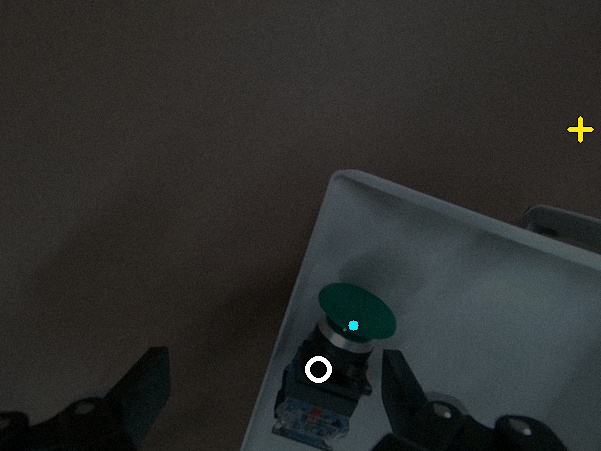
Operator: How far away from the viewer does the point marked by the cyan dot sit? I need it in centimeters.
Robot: roughly 16.1 cm
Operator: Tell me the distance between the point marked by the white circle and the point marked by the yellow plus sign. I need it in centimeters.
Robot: roughly 23.0 cm
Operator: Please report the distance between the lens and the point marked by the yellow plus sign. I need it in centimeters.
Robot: roughly 23.7 cm
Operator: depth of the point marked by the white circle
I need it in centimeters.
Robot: roughly 16.7 cm
